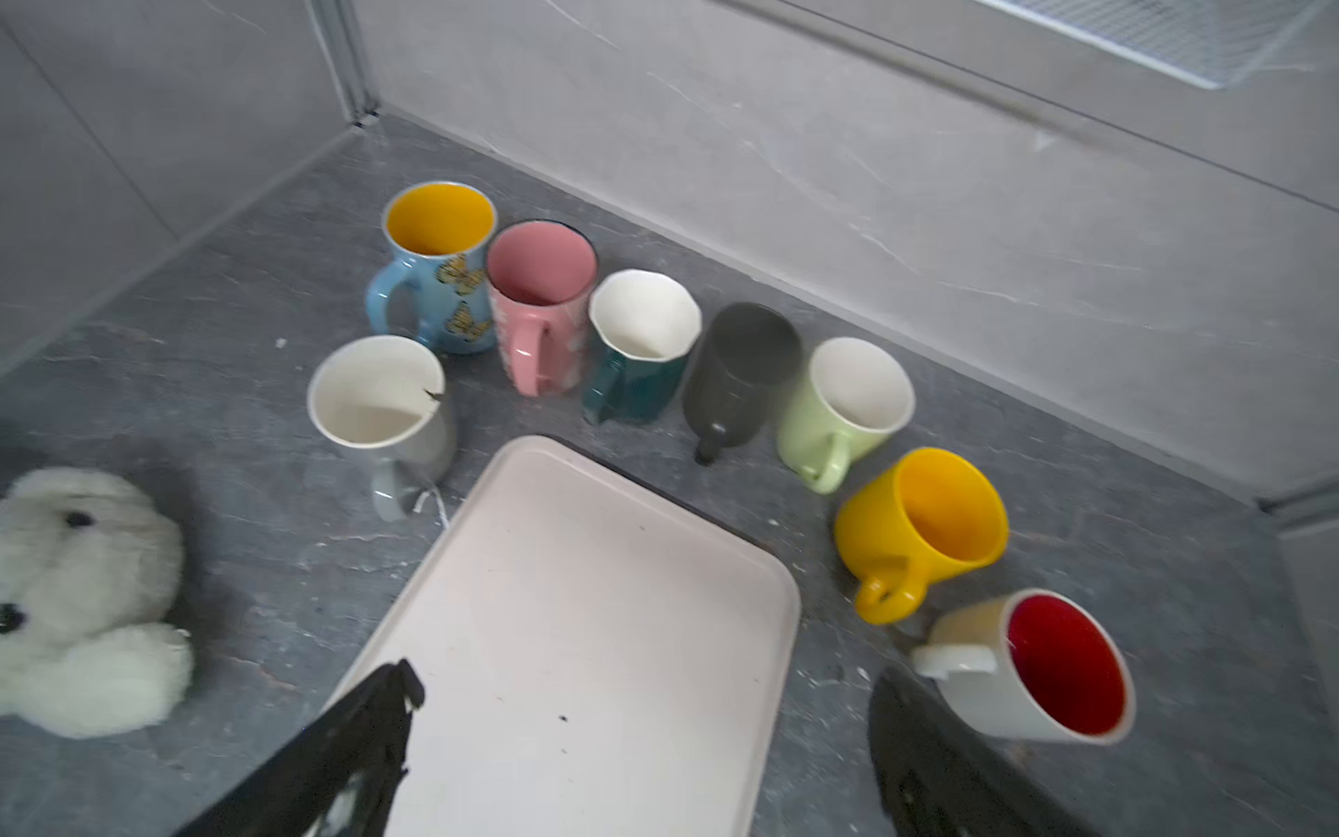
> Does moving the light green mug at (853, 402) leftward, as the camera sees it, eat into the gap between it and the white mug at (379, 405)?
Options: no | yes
yes
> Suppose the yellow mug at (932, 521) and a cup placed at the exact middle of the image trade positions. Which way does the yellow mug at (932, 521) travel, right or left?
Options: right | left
left
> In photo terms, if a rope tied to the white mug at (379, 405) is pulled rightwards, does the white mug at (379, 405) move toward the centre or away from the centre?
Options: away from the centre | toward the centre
toward the centre
